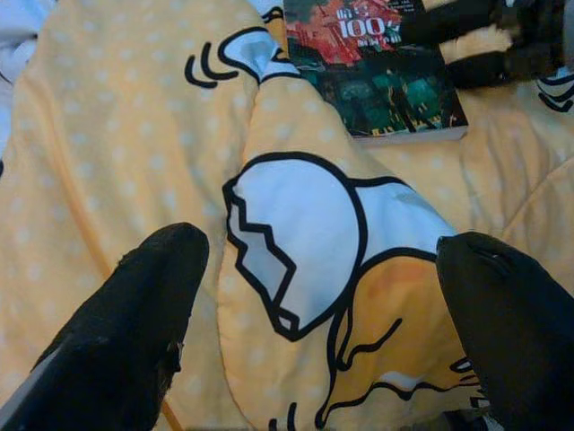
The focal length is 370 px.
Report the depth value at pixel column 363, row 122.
298 millimetres.
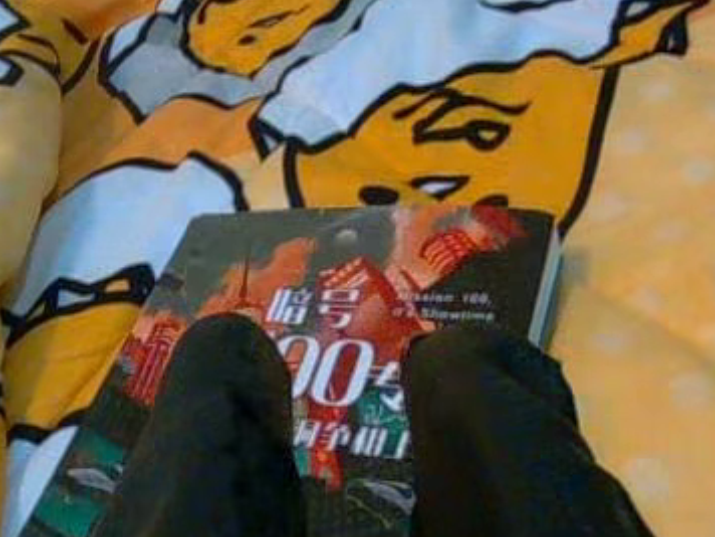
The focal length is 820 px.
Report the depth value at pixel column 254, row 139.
349 millimetres.
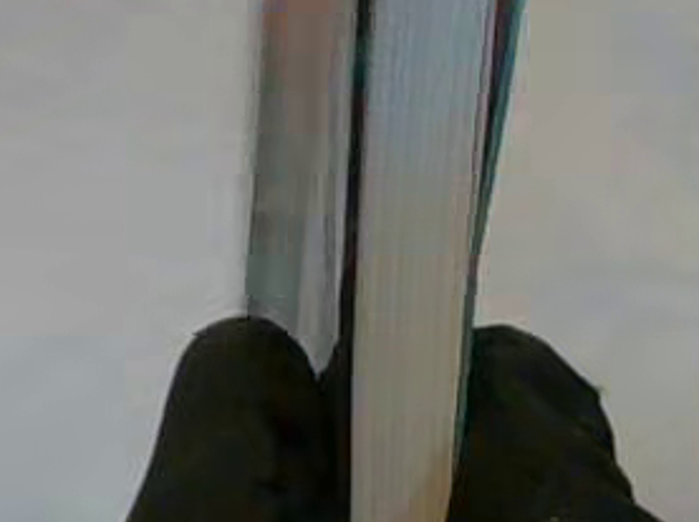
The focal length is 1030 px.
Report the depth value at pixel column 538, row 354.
81 millimetres.
